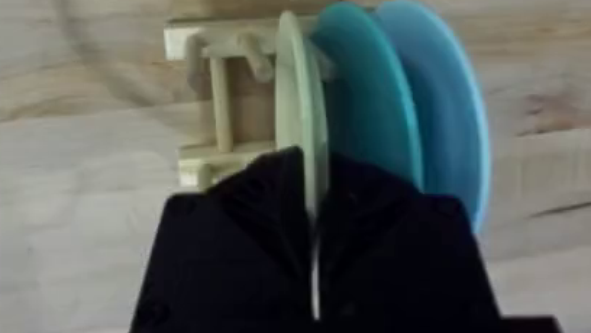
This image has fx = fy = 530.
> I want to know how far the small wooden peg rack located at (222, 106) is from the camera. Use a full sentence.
The small wooden peg rack located at (222, 106) has a depth from the camera of 274 millimeters.
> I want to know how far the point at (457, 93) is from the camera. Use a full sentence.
The point at (457, 93) has a depth from the camera of 195 millimeters.
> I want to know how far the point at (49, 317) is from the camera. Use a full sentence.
The point at (49, 317) has a depth from the camera of 315 millimeters.
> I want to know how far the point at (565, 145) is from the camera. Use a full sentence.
The point at (565, 145) has a depth from the camera of 331 millimeters.
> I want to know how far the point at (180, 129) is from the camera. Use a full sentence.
The point at (180, 129) has a depth from the camera of 281 millimeters.
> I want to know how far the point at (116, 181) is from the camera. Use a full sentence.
The point at (116, 181) has a depth from the camera of 288 millimeters.
